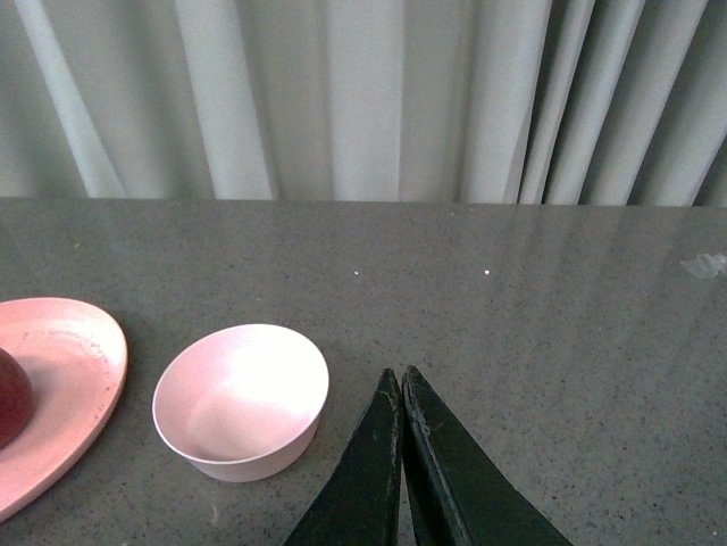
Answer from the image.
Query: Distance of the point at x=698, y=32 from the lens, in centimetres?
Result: ~50.7cm
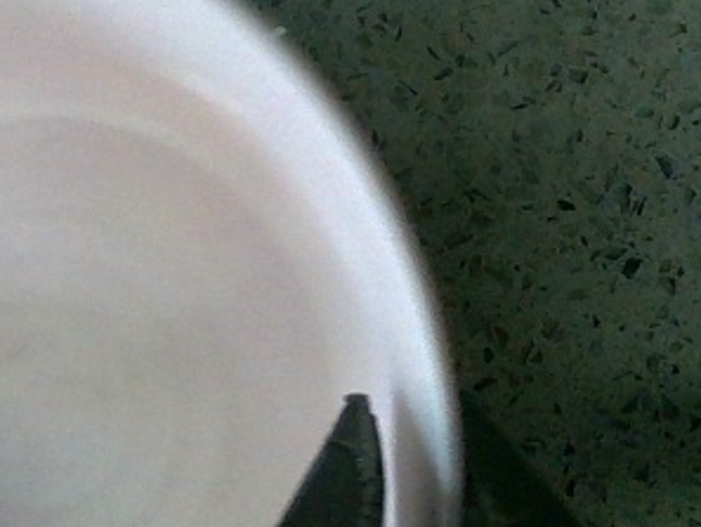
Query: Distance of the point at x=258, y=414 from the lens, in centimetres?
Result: ~12.4cm
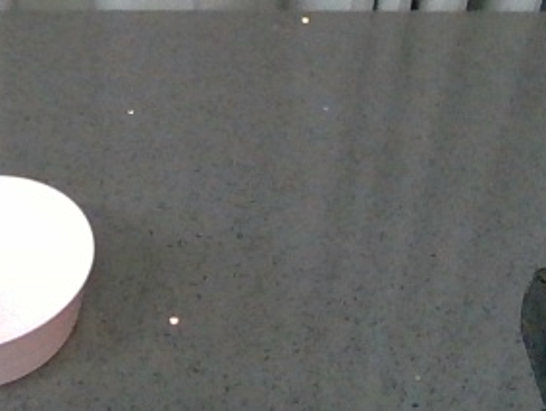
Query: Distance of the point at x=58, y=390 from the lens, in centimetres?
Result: ~36.4cm
